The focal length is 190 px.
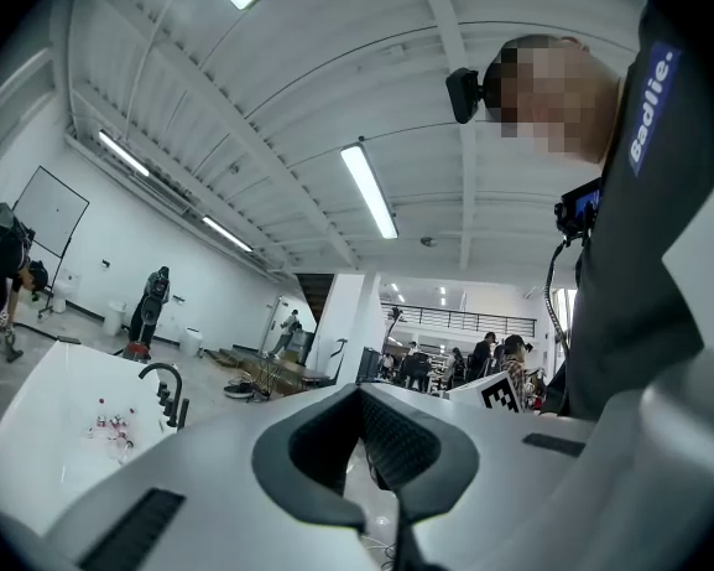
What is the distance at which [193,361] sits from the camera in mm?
2958

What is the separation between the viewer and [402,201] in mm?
2166

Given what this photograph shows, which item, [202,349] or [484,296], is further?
[484,296]

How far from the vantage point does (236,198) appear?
2.80 m

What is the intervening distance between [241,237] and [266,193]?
2.04 metres

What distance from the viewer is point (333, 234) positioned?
3026 millimetres

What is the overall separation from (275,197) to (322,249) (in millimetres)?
1468

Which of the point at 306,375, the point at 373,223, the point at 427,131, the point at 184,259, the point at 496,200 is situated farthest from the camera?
the point at 184,259

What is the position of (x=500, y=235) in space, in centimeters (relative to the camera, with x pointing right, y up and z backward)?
(182.0, 64.8, -200.4)

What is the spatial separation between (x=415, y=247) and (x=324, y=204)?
1.57 metres

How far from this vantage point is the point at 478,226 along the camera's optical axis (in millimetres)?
2121

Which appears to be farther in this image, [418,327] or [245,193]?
[418,327]

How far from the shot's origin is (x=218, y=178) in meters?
2.37

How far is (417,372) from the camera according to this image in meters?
3.38

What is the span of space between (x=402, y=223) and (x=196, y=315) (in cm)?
506.3

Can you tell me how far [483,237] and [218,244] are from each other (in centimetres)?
539.4

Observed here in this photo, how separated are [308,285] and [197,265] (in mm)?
2901

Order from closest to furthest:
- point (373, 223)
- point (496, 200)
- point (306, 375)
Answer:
point (496, 200) → point (306, 375) → point (373, 223)

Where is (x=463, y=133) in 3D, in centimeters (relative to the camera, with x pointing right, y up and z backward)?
(79.5, 115.8, -107.8)

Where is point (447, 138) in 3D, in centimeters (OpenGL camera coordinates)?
(78.5, 130.1, -131.1)

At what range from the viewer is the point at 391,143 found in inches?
59.85

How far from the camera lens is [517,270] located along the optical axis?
2444 mm
